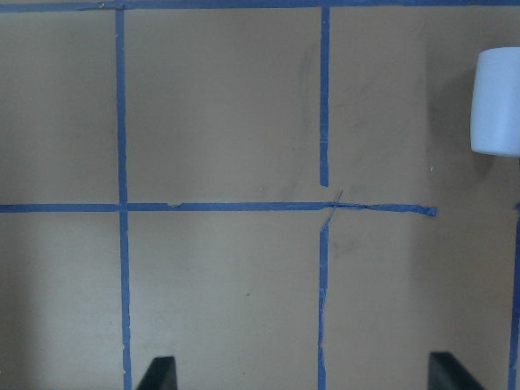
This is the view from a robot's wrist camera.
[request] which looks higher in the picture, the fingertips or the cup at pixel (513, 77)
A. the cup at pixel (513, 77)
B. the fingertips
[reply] A
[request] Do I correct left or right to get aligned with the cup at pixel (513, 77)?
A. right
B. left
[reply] A
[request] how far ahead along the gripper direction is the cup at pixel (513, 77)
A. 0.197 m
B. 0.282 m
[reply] B
